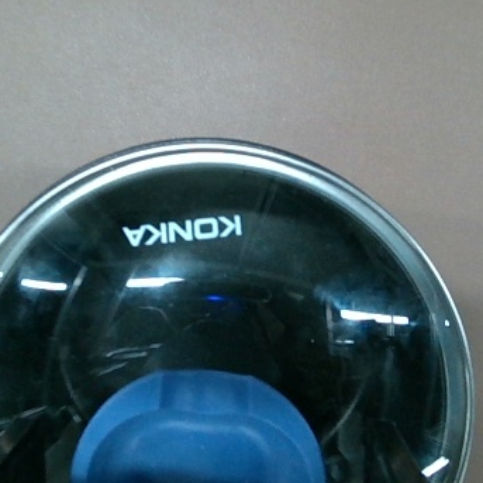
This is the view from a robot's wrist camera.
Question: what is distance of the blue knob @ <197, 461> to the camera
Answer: 5.1 inches

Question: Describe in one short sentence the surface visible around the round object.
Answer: It is a plain, smooth, brownish-grey surface.

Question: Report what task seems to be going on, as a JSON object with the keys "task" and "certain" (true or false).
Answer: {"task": "possibly reaching for or handling a round glass lid", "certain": false}

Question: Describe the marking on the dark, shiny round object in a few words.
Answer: White "KONKA" lettering, upside down

